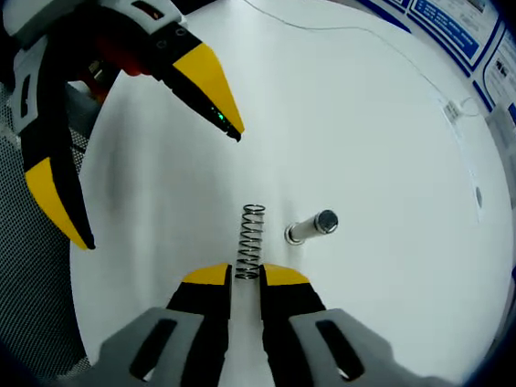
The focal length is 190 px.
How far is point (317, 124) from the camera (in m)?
0.17
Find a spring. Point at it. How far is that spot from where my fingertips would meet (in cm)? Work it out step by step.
Where the fingertips would meet: pixel (252, 262), depth ~ 12.5 cm
Spring: pixel (252, 224), depth ~ 13.5 cm
Forward = object depth - fingertip depth = 13.5 - 12.5 = 1.0 cm
Right of the fingertips ~ 0.0 cm
Down from the fingertips ~ -2.5 cm
Total distance = sqrt(forward**2 + right**2 + down**2) = sqrt(1.0**2 + 0.0**2 + (-2.5)**2) = 2.7 cm
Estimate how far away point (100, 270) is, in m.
0.11
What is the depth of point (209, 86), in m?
0.08
